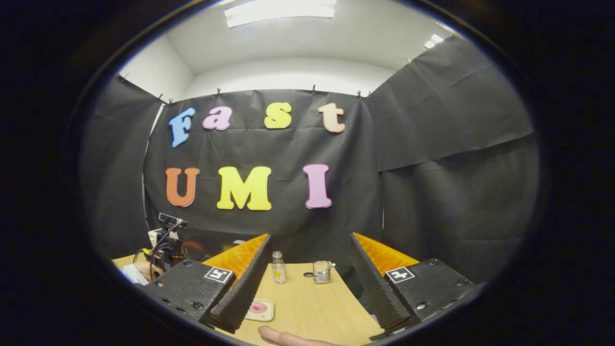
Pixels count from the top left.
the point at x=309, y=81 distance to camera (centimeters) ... 127
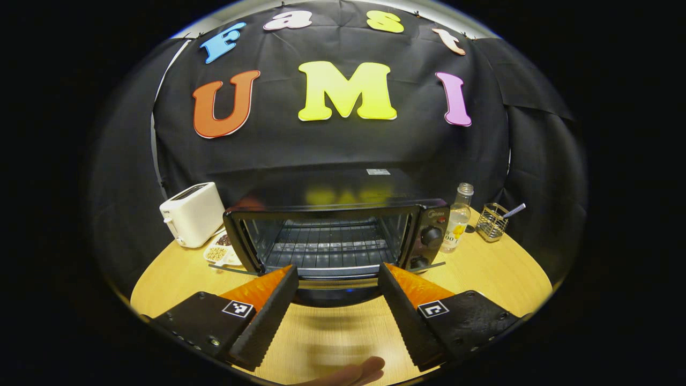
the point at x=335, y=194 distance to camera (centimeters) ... 24
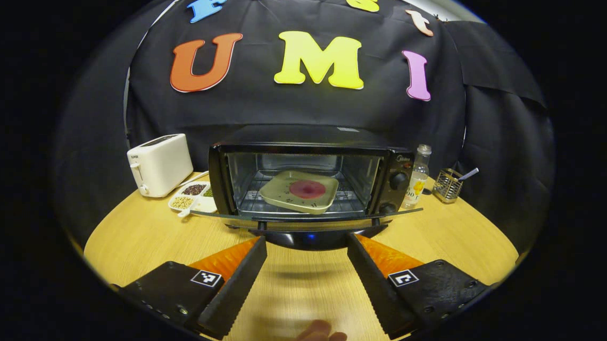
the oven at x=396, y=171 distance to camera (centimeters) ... 24
